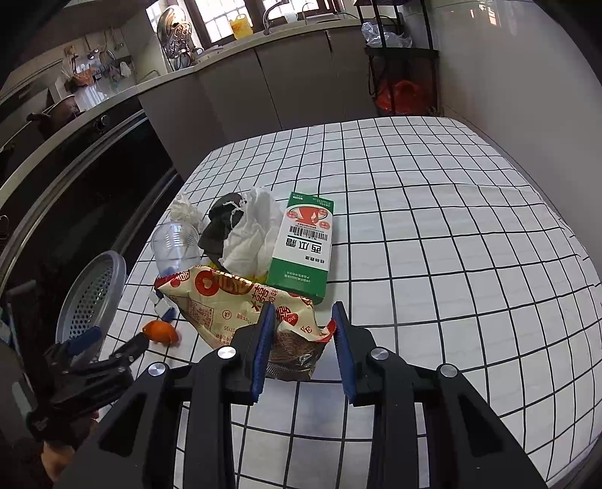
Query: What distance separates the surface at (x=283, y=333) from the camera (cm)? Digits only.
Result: 10.7
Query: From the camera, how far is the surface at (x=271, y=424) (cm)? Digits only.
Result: 14.5
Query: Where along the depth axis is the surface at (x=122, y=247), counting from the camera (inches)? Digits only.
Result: 22.6
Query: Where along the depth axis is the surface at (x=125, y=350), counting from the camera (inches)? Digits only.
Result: 5.6
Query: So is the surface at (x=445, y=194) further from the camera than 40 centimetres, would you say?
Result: nope
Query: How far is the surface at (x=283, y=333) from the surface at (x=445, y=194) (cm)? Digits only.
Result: 27.4
